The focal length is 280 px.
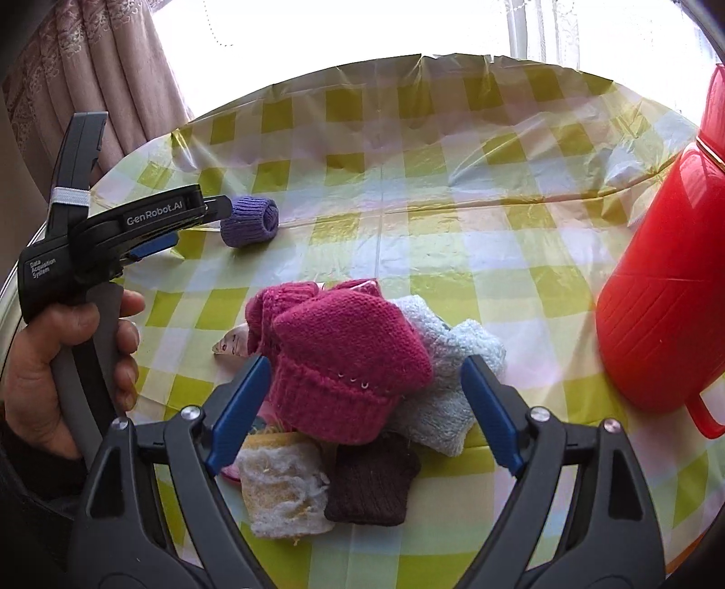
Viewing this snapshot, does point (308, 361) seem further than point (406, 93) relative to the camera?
No

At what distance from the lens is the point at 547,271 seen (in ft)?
0.708

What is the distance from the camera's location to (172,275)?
32.3 cm

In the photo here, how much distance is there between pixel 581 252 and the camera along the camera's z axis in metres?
0.219

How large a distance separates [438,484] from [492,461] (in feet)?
0.119

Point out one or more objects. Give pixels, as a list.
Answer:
- red jug [666, 290]

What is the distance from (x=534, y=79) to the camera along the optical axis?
0.275 m

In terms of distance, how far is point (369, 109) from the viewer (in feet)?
1.173

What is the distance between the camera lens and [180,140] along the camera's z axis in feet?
1.283

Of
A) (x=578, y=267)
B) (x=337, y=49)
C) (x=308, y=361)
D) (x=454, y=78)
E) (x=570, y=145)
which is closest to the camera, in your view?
(x=308, y=361)

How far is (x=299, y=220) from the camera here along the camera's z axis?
339 millimetres

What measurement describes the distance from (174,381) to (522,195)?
0.434 metres

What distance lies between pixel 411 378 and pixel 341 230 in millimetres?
220

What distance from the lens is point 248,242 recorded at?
1.044ft

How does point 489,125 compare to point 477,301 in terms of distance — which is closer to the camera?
point 477,301

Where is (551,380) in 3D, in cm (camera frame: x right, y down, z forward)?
(13.1, 7.0, 15.6)

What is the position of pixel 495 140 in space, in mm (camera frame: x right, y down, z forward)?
(177, -194, 317)

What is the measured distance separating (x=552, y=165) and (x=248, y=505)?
1.454 feet
